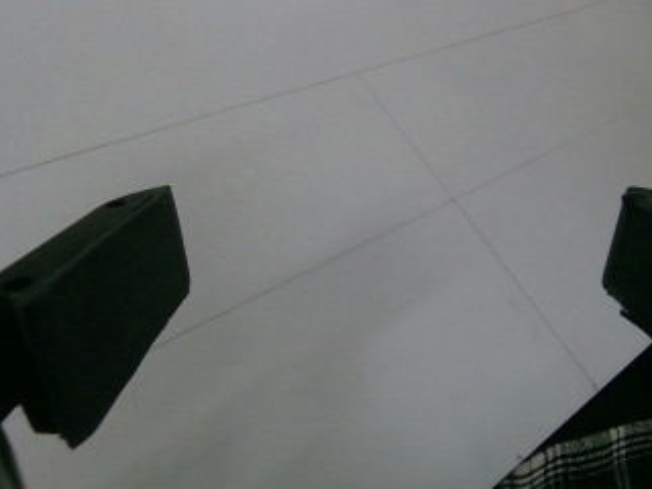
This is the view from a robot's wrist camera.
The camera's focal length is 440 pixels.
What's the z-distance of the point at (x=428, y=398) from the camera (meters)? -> 0.170 meters
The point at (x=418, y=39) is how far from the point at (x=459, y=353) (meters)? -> 0.194 meters
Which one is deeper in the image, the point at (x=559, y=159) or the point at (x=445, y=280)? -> the point at (x=559, y=159)
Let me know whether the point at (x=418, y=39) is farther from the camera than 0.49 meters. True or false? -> false
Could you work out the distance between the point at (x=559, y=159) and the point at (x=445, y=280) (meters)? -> 0.112 meters
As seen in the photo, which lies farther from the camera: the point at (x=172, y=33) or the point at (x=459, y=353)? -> the point at (x=172, y=33)
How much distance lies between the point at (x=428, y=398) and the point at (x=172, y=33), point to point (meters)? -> 0.220 meters
